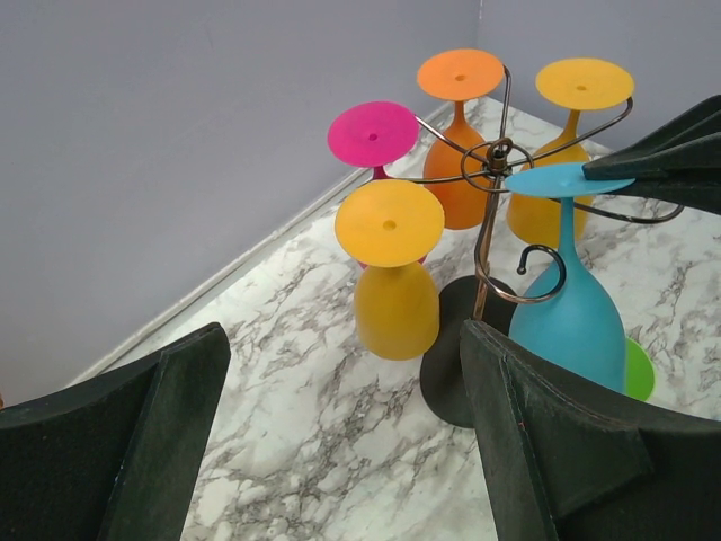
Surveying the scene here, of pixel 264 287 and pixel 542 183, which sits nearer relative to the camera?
pixel 542 183

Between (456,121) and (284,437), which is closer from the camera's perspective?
(456,121)

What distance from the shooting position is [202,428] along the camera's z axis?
12.4 centimetres

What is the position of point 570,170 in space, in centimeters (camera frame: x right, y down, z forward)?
(13.1, -6.7, 27.9)

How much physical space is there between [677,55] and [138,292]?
886mm

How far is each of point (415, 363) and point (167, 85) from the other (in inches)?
18.32

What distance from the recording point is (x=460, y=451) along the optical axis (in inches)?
20.90

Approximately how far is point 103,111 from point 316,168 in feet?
1.156

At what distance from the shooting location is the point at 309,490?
526 mm

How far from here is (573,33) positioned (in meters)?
0.752

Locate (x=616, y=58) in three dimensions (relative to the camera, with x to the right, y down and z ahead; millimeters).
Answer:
(420, -364, 728)

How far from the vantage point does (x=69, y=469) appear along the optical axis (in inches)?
2.69

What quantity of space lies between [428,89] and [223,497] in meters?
0.509

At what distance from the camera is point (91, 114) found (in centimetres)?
47.7

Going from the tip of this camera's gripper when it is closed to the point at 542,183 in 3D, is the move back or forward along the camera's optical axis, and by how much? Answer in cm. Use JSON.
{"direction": "forward", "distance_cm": 12.1}

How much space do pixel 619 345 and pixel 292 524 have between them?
1.358 ft

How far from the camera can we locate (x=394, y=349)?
0.401 m

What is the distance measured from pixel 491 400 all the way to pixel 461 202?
1.234ft

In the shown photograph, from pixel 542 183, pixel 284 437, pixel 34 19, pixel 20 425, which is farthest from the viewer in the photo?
pixel 284 437

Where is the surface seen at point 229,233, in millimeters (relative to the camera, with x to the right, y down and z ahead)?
(-218, -69, 712)

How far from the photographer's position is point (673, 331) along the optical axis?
22.94 inches

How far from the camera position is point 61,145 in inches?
18.60

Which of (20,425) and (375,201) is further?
(375,201)

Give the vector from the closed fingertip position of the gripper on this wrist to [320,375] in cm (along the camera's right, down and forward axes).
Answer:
(-5.4, 11.8, 45.9)

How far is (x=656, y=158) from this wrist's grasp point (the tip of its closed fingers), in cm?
19.8

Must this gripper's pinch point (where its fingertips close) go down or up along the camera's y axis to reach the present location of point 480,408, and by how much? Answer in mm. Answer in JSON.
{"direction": "down", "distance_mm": 19}

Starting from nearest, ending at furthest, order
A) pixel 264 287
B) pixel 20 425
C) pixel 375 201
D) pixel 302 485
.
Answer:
pixel 20 425 → pixel 375 201 → pixel 302 485 → pixel 264 287
